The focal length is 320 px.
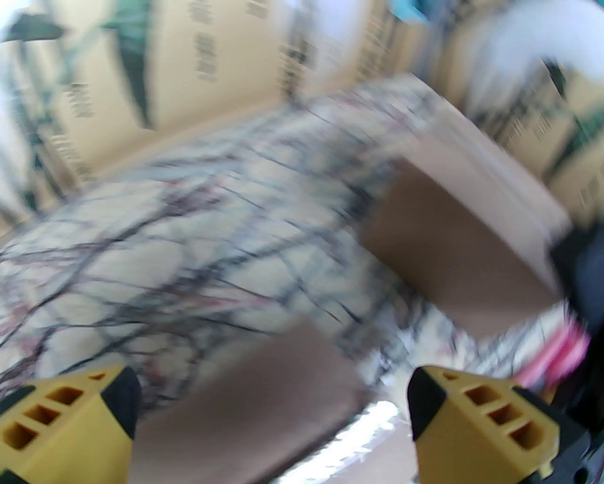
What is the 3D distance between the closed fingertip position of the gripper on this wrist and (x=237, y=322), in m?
0.251

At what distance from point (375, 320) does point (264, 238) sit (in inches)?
6.60

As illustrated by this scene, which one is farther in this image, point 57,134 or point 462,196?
point 57,134

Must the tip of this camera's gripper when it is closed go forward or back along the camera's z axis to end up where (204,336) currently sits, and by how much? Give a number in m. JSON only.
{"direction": "forward", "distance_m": 0.232}

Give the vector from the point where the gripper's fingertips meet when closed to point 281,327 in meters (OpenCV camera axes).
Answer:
(0.014, 0.058, 0.244)

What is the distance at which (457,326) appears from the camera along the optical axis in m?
0.342

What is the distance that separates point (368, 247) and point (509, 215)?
19.2 cm

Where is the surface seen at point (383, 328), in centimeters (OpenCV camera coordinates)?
(12.8, 11.1, 34.0)

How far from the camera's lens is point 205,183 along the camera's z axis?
1.408 ft

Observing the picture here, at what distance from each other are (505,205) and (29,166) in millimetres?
580

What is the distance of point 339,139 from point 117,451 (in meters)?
0.506

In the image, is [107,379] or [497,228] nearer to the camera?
[107,379]

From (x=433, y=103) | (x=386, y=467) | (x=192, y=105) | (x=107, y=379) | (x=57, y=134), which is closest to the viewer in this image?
(x=107, y=379)

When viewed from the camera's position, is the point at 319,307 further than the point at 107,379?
Yes

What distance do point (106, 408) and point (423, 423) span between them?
0.315 ft

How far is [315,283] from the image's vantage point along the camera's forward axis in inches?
14.36

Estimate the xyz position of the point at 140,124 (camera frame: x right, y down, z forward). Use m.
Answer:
(-0.200, -0.161, 0.422)

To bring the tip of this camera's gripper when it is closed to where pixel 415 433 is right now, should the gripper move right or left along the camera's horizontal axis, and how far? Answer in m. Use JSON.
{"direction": "right", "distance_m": 0.053}

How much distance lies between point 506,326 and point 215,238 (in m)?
0.375

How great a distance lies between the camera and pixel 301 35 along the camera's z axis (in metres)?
0.453

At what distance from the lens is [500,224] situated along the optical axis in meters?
0.223

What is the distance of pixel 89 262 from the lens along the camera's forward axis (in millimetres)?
355

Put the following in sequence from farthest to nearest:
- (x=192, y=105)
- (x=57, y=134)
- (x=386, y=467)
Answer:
1. (x=192, y=105)
2. (x=57, y=134)
3. (x=386, y=467)

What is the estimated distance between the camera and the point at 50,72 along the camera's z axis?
0.868 ft

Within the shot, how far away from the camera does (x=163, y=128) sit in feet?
1.495

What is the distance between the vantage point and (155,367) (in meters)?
0.299

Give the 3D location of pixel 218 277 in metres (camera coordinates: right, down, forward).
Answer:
(-0.064, 0.052, 0.361)
